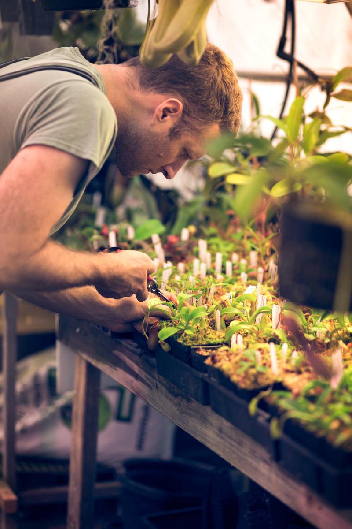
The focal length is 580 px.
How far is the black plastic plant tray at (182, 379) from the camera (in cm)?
122.1
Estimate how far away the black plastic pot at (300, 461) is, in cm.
87.6
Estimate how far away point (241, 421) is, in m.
1.021
